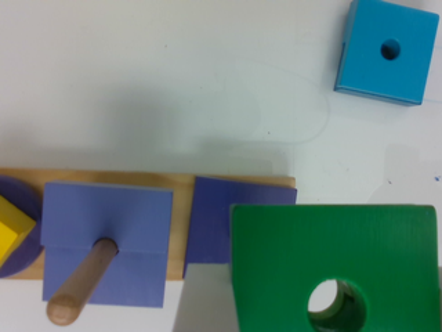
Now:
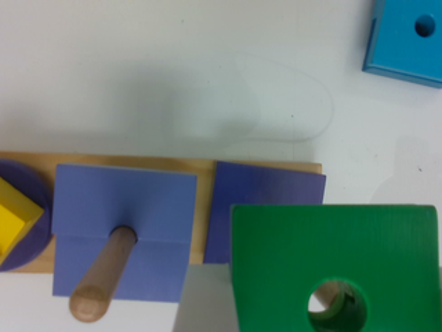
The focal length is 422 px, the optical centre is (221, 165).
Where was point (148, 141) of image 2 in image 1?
[134, 157]
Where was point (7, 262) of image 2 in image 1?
[3, 269]
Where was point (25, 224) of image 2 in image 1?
[18, 236]
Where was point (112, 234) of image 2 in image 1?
[95, 245]
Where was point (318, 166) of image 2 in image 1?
[292, 180]
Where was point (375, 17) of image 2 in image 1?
[344, 41]
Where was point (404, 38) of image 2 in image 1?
[370, 61]
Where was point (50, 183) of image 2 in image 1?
[42, 197]
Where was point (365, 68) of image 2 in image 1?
[336, 88]
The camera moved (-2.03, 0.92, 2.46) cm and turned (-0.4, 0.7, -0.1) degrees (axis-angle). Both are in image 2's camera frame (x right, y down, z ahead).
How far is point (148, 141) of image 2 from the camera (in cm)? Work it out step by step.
Match in image 1: (134, 157)
Lens distortion: small
Corrected for the turn = (134, 157) rotated by (0.4, -0.7, 0.1) degrees = (129, 154)
Parallax in x = 129 - 148 = -19 px
Pixels from centre = 129 - 221 = -92 px
Depth = (focal length * move right - pixels from centre * move ahead) / parallax = (422 * (-2.03) - (-92) * 2.46) / (-19) = (-856.66 - (-226.32)) / (-19) = -630.34 / (-19) = 33.2 cm
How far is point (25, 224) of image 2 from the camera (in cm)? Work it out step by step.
Match in image 1: (18, 236)
Lens distortion: small
Corrected for the turn = (18, 236) rotated by (0.4, -0.7, 0.1) degrees = (12, 233)
Parallax in x = 12 - 25 = -13 px
Pixels from centre = 12 - 221 = -209 px
Depth = (focal length * move right - pixels from centre * move ahead) / parallax = (422 * (-2.03) - (-209) * 2.46) / (-13) = (-856.66 - (-514.14)) / (-13) = -342.52 / (-13) = 26.3 cm
